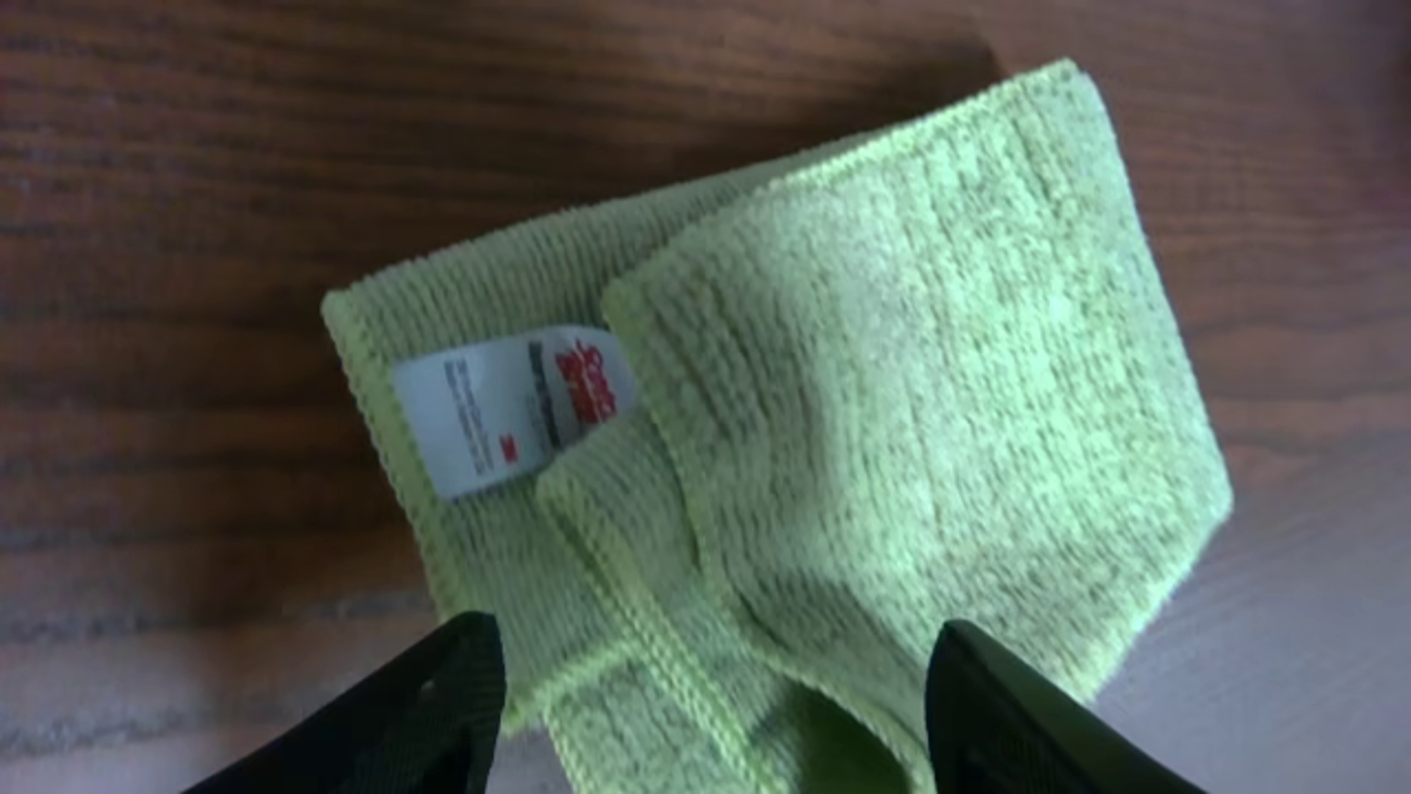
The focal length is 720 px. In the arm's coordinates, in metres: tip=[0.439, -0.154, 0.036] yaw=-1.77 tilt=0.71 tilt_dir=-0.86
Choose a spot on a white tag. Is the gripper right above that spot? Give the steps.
White tag: pixel (508, 398)
Spot straight below the gripper: (657, 627)
Error right in the image ≈ -0.022 m
Error up in the image ≈ 0.034 m
Image right, in the arm's axes = (cos(yaw), sin(yaw)) = (cos(-1.77), sin(-1.77)) = (-0.198, -0.980)
Image up, in the arm's axes = (-sin(yaw), cos(yaw)) = (0.980, -0.198)
Move = error right × image right + error up × image up = -0.022 × (-0.198, -0.980) + 0.034 × (0.980, -0.198) = (0.038, 0.015) m
Target = tip + move = (0.439, -0.154) + (0.038, 0.015) = (0.477, -0.139) m
Distance to move = √(0.038² + 0.015²) = 0.041 m
Lined up (within 0.02 m)? 0.041 ≥ 0.02, so no
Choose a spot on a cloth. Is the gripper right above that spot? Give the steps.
Cloth: pixel (909, 453)
Spot straight below the gripper: (657, 627)
Error right in the image ≈ 0.047 m
Error up in the image ≈ 0.027 m
Image right, in the arm's axes = (cos(yaw), sin(yaw)) = (cos(-1.77), sin(-1.77)) = (-0.198, -0.980)
Image up, in the arm's axes = (-sin(yaw), cos(yaw)) = (0.980, -0.198)
Move = error right × image right + error up × image up = 0.047 × (-0.198, -0.980) + 0.027 × (0.980, -0.198) = (0.017, -0.051) m
Target = tip + move = (0.439, -0.154) + (0.017, -0.051) = (0.456, -0.205) m
Distance to move = √(0.017² + (-0.051)²) = 0.054 m
Lined up (within 0.02 m)? 0.054 ≥ 0.02, so no
